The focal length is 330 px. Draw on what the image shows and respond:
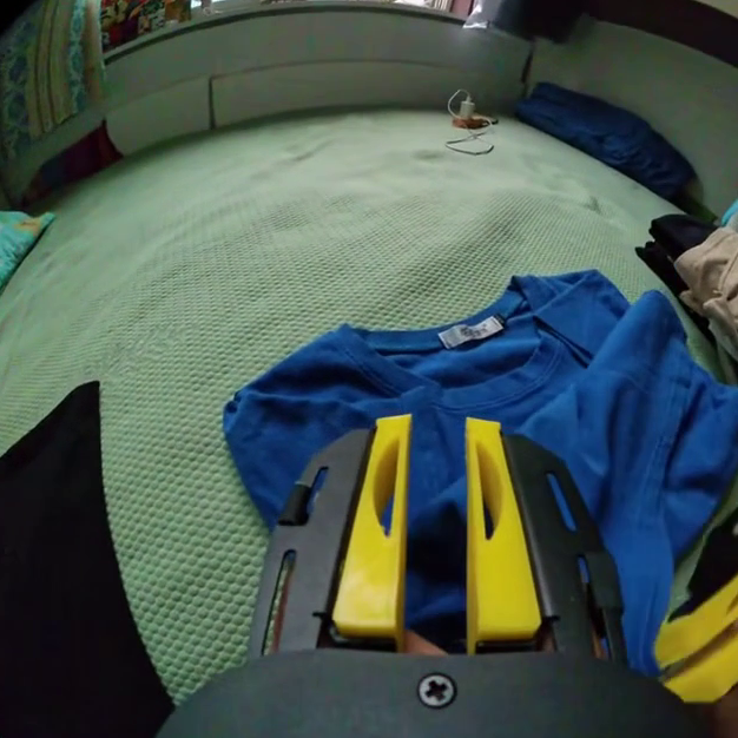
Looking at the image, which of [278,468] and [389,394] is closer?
[278,468]

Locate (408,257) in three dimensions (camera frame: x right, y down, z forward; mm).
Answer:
(45, -140, 409)

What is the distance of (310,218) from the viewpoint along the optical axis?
1.590ft

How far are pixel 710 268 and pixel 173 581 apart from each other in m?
0.65

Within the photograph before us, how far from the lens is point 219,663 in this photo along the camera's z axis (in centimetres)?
15.6

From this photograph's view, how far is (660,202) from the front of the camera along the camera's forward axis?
80.5cm

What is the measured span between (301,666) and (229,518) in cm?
20.4

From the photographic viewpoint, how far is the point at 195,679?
147mm

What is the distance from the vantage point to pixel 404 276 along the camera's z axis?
0.38 metres

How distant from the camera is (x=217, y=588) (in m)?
0.19

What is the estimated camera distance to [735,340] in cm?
24.1

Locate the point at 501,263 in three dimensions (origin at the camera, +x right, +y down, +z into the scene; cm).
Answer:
(17.0, -14.8, 41.7)

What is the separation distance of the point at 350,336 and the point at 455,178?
20.53 inches

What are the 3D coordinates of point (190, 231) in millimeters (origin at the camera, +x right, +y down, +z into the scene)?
(-289, -225, 486)

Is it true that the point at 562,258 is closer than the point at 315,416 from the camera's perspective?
No

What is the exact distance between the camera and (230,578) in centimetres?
19.1

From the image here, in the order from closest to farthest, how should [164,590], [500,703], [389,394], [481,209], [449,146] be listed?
1. [500,703]
2. [164,590]
3. [389,394]
4. [481,209]
5. [449,146]

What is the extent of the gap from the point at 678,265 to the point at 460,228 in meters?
0.32

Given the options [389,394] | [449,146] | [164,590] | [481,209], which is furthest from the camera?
[449,146]

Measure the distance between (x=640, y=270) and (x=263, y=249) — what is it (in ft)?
1.92

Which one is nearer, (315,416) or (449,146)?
(315,416)

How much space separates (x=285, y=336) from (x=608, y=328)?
355 mm

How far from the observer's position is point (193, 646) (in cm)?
16.1
